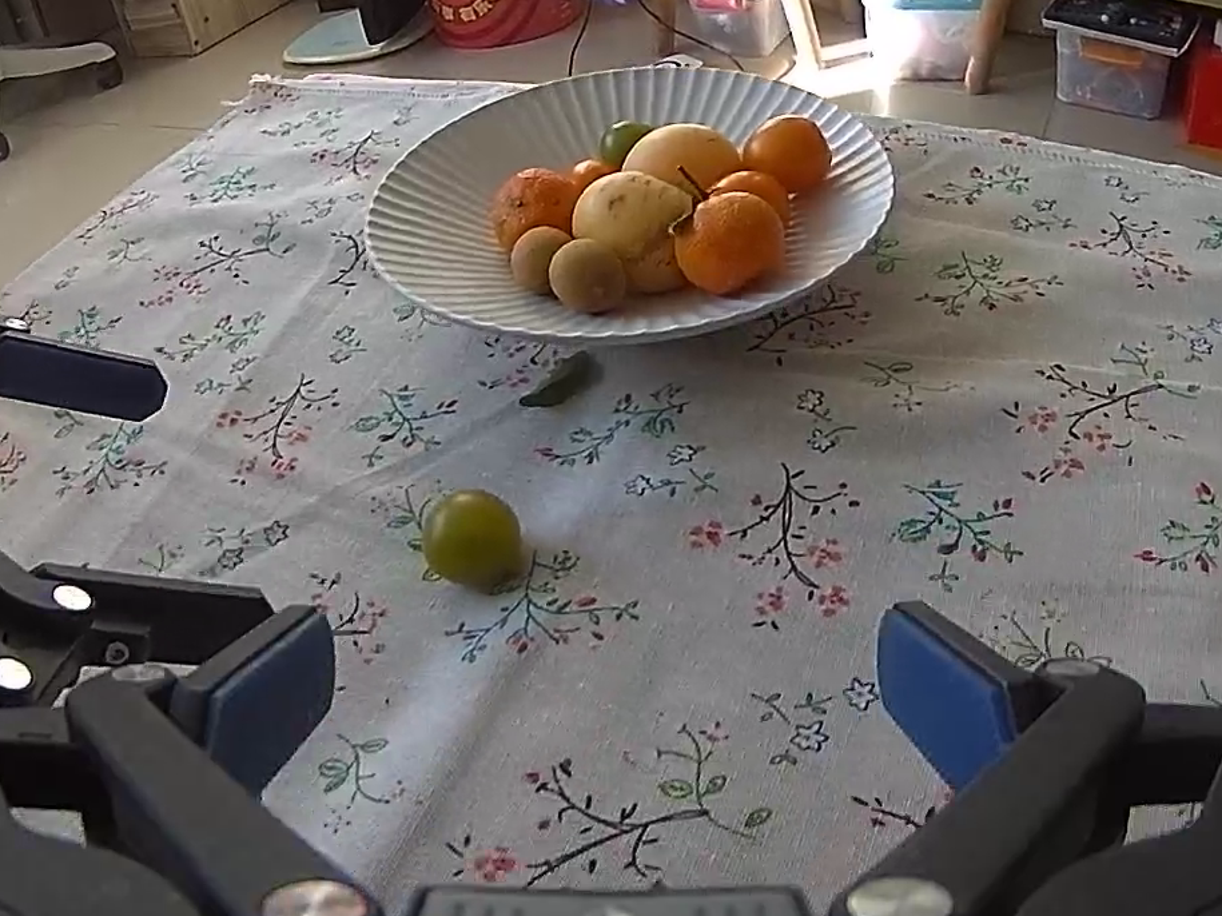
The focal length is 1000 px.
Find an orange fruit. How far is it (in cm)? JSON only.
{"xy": [787, 147], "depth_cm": 38.4}
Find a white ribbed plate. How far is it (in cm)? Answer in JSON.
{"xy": [430, 245], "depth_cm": 39.4}
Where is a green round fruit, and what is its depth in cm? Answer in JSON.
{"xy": [468, 533], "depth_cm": 29.0}
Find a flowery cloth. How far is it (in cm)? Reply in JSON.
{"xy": [1195, 430], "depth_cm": 29.4}
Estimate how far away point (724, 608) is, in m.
0.274
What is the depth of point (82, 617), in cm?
16.1
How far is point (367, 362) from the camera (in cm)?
39.4
